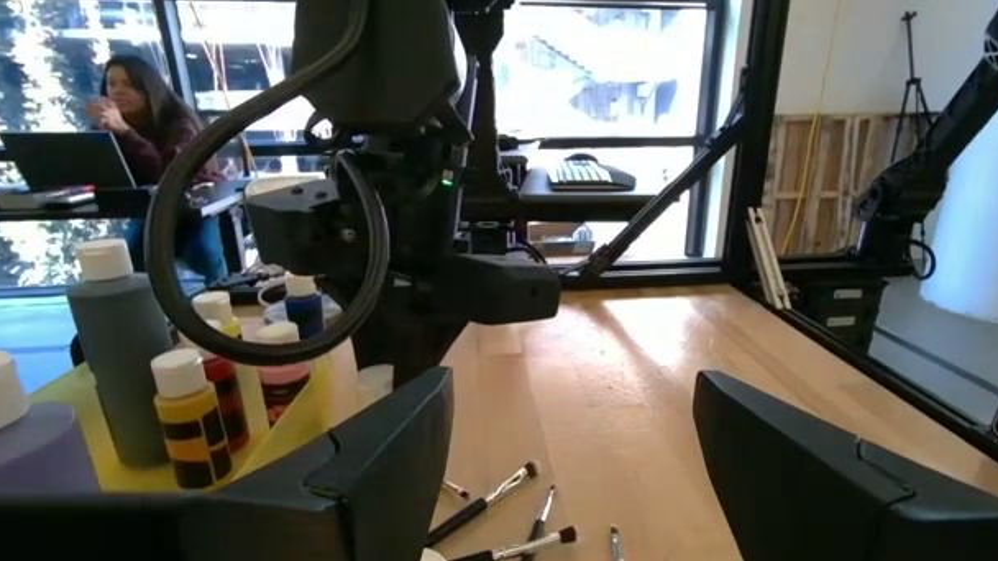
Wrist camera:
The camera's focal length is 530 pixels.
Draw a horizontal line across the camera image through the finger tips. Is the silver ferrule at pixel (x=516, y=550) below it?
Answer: Yes
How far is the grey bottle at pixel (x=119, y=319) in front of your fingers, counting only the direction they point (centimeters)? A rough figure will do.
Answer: 23 cm
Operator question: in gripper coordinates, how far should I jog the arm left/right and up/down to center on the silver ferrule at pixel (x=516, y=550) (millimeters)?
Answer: Left by 15 mm; down by 184 mm
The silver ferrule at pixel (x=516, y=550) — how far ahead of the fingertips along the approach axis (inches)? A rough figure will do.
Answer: 5 in
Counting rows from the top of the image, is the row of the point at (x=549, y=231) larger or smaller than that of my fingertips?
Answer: Smaller
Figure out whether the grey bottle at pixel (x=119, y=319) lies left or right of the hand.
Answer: Left
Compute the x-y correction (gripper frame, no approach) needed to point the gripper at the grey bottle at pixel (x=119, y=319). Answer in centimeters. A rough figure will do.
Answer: Left by 28 cm; down by 8 cm
